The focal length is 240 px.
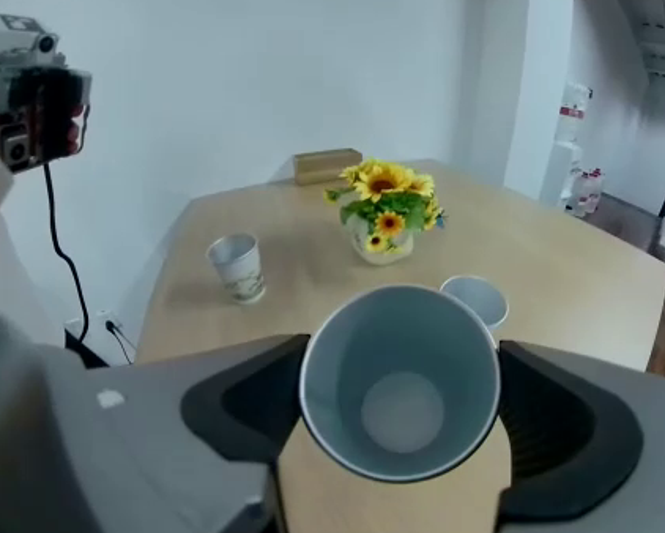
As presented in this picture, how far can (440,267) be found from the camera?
0.39m

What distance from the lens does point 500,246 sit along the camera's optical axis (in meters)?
0.41

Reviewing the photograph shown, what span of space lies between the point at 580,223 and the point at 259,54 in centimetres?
112.1

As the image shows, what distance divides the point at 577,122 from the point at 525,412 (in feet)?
6.74

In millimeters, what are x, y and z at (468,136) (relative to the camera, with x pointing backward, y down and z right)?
(-991, -687, 697)

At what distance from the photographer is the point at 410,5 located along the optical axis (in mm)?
561

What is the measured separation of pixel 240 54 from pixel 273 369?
0.90 meters

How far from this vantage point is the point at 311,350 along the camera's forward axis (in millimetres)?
89

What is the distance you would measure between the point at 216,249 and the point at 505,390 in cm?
38.7

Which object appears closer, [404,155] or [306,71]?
[306,71]

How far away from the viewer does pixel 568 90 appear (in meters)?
0.79

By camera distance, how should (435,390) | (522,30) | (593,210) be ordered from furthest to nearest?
(593,210), (522,30), (435,390)

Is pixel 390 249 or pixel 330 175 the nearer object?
pixel 390 249

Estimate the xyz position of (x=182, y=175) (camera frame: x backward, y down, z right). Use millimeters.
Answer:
(-758, -284, -529)

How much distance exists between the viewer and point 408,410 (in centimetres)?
10.4

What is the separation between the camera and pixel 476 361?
8.1 cm

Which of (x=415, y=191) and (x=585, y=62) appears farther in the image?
(x=585, y=62)

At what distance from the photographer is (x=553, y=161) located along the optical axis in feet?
3.55

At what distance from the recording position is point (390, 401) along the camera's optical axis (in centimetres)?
10.9

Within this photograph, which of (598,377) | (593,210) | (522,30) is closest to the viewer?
(598,377)

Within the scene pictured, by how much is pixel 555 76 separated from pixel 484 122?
0.52 m

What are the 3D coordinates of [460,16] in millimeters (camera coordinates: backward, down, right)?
(-599, -1112, 496)
